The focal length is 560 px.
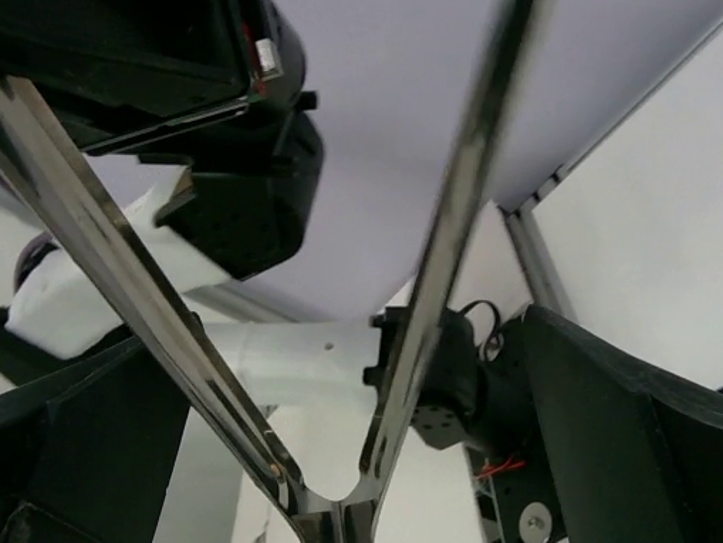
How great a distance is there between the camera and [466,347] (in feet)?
1.331

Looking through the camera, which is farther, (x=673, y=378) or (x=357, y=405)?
(x=357, y=405)

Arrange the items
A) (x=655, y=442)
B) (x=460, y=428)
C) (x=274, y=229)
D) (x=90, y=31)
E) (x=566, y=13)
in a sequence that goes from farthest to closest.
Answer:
(x=566, y=13)
(x=460, y=428)
(x=274, y=229)
(x=90, y=31)
(x=655, y=442)

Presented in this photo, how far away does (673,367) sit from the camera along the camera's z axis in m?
0.369

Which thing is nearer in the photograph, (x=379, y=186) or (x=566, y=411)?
(x=566, y=411)

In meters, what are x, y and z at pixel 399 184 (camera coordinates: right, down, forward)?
(0.045, -0.101, 0.649)

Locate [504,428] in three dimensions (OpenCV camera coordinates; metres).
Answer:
(0.109, 0.119, 0.425)

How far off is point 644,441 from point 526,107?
1.826ft

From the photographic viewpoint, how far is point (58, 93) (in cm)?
11.7

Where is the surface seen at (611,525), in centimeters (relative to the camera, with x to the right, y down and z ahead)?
(4.2, 4.3, 9.4)

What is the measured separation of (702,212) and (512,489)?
0.255 m

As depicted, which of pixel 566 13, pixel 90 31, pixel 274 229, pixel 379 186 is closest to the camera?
pixel 90 31

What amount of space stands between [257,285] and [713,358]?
546 millimetres

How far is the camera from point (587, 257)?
49.3 centimetres

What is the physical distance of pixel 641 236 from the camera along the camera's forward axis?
44.8cm

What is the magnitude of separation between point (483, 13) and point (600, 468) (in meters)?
0.519

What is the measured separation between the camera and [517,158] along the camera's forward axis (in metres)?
0.620

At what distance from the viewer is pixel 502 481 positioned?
1.468ft

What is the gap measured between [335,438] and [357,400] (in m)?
0.352

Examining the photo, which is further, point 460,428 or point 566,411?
point 460,428

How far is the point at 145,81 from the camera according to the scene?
0.122 metres

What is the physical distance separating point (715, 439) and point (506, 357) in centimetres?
46.6

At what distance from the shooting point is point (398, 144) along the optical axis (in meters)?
0.617
